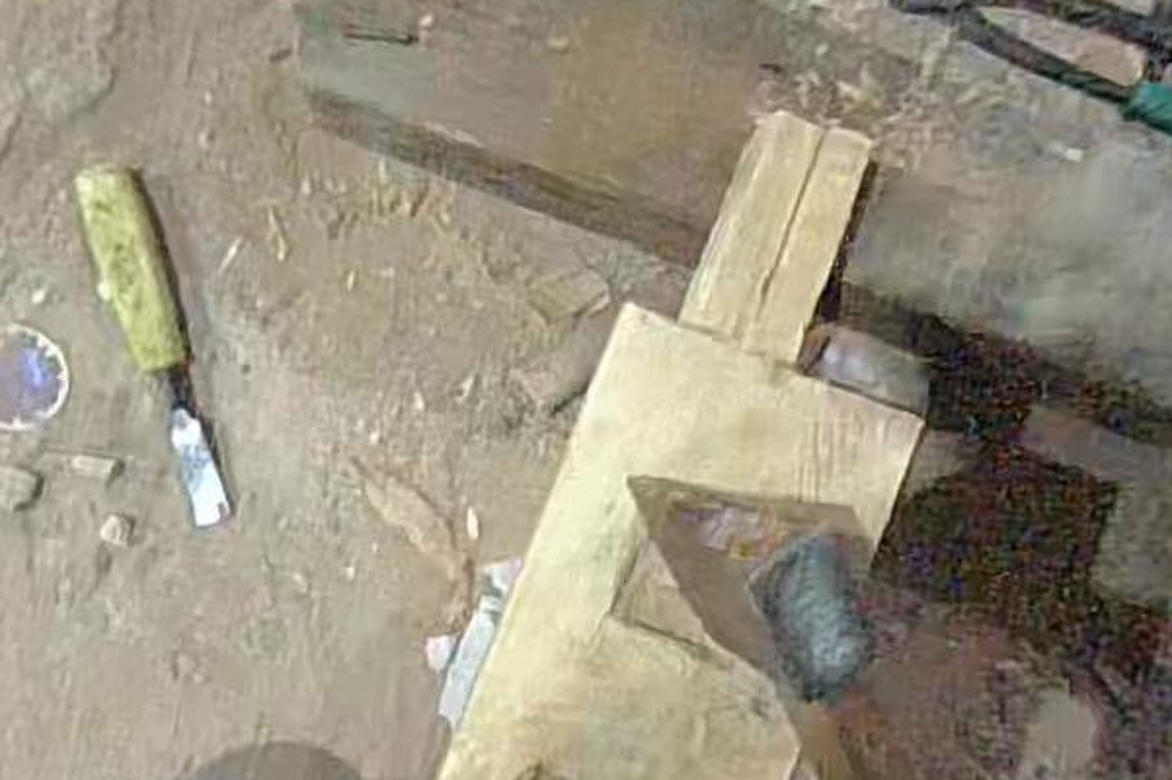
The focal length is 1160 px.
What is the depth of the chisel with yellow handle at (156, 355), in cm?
59.7
